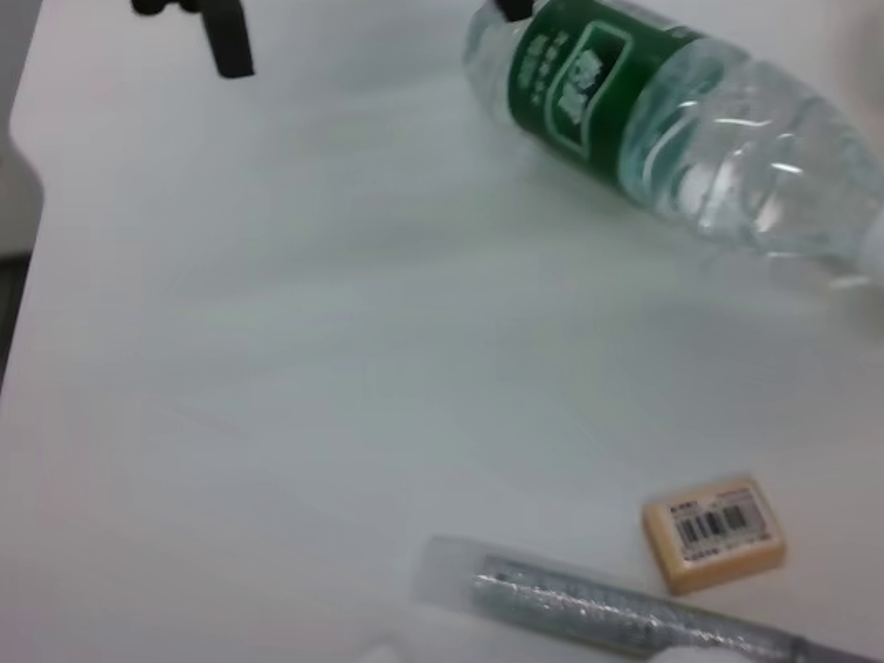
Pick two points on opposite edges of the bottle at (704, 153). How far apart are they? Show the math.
Actual size: about 5.8 cm
Opposite edges: (671, 223), (750, 59)
Apparent size = sqrt((750 - 671)^2 + (223 - 59)^2) = 182 px
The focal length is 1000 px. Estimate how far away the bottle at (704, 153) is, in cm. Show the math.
Depth = focal length * actual size / apparent size = 1000 * 5.8 / 182 = 31.9 cm
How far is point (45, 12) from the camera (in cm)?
49.4
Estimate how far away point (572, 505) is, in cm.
28.6
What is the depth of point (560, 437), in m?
0.301
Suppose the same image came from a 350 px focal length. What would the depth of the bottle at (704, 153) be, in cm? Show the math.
Depth = focal length * actual size / apparent size = 350 * 5.8 / 182 = 11.2 cm
